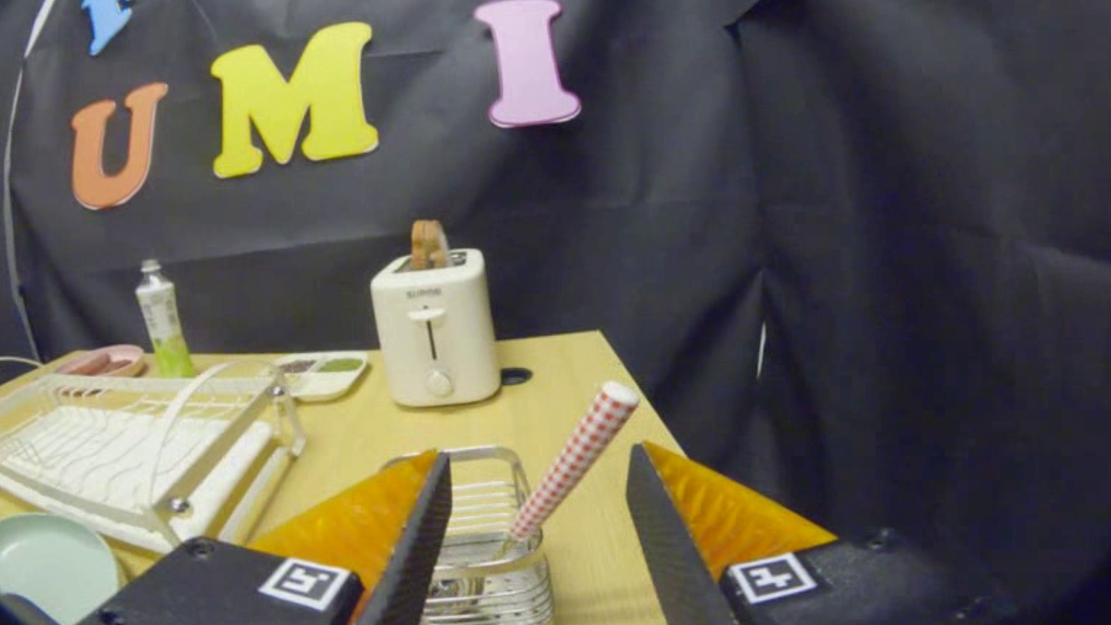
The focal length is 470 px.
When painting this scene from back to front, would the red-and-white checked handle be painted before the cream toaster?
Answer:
no
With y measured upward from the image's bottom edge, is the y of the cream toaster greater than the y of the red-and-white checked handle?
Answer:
yes
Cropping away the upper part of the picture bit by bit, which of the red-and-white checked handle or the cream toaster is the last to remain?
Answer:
the red-and-white checked handle
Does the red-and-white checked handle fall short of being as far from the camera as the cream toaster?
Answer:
yes
